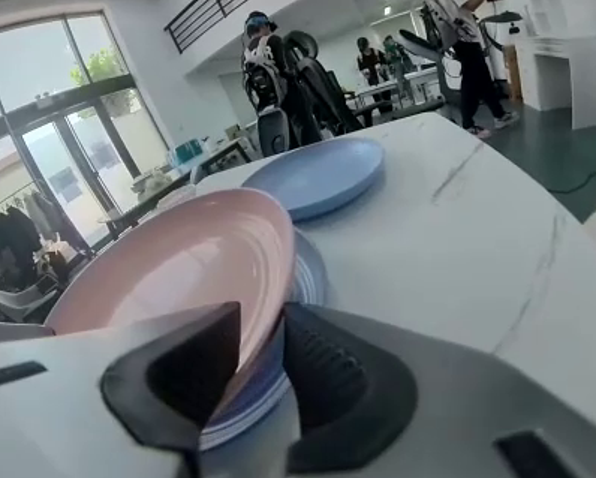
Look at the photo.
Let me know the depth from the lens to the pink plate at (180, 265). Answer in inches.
Depth: 7 inches.
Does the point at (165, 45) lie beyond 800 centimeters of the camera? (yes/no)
No.
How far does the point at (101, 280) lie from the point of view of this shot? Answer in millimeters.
It's about 156 millimeters away.
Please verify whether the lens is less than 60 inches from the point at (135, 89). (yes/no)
No.
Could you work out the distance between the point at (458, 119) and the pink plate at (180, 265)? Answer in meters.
Around 3.08 meters, point to point.
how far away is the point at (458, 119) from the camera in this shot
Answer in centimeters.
213 centimeters from the camera.
